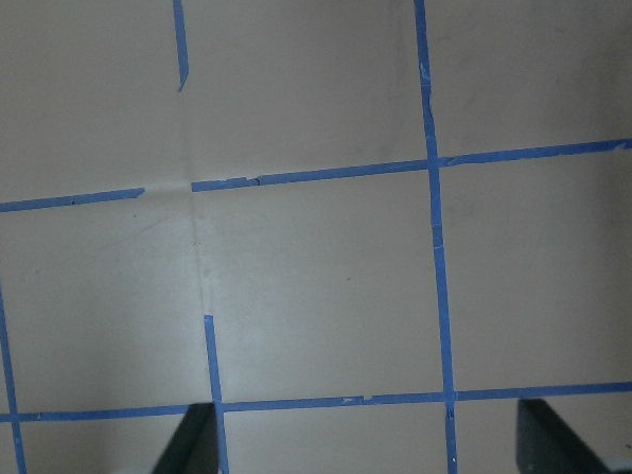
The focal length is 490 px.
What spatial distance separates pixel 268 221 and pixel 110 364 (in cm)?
23.8

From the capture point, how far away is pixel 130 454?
554 mm

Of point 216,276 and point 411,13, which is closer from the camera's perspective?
point 411,13

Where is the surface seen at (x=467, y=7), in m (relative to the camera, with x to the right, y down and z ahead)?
(0.147, -0.223, 0.475)

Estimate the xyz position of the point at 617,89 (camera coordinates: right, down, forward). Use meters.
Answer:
(0.289, -0.141, 0.464)

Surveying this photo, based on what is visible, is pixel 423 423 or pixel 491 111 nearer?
pixel 491 111

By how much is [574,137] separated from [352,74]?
0.23 metres

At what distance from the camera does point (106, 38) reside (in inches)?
20.43

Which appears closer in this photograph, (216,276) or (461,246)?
(461,246)

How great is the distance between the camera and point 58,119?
0.53 m

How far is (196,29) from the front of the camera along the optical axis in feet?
1.66

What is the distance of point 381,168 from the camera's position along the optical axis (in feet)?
1.63

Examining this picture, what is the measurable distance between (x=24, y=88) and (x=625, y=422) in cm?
71.5

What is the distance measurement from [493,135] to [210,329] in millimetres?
353

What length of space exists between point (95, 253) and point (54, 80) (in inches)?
7.49

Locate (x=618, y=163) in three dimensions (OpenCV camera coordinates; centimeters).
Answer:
(29.3, -7.1, 47.0)

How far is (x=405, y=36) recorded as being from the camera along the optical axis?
48.4 cm

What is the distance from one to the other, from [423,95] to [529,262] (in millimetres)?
196

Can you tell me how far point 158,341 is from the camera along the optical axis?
0.54m

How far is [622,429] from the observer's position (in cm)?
48.9

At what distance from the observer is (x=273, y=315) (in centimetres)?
52.2
